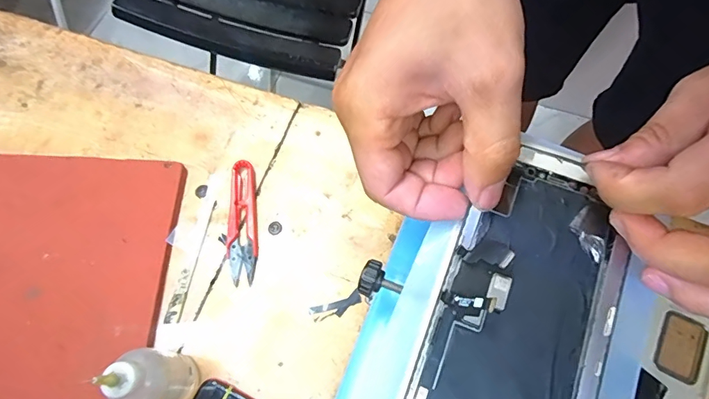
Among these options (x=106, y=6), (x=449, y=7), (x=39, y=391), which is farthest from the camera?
(x=106, y=6)

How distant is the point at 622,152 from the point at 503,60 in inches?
3.07

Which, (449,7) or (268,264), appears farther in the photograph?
(268,264)

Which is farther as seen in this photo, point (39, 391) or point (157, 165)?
point (157, 165)

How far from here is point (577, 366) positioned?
7.62 inches

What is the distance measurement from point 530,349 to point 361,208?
197 mm

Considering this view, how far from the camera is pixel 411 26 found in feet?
0.590

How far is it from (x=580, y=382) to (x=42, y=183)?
0.409 m

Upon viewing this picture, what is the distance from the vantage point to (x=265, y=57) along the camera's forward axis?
2.466 ft

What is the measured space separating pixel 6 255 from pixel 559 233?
39.3cm

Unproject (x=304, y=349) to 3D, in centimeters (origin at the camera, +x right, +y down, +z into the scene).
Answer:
(-3.7, 11.0, 32.9)

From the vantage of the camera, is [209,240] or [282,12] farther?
[282,12]

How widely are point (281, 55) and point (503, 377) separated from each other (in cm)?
65.4

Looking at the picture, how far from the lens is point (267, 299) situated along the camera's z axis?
1.124 ft

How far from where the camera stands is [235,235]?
35.7cm

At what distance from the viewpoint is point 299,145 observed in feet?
1.292

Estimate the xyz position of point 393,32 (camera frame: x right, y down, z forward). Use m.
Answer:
(0.016, -0.068, 0.182)

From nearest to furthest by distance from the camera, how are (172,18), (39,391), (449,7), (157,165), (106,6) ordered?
(449,7), (39,391), (157,165), (172,18), (106,6)

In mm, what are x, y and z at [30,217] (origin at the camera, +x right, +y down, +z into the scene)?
(-261, 15, 360)

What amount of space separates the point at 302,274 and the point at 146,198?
144 millimetres

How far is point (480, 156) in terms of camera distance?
0.193 meters

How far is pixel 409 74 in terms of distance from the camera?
18.3cm

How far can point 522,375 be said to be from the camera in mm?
192
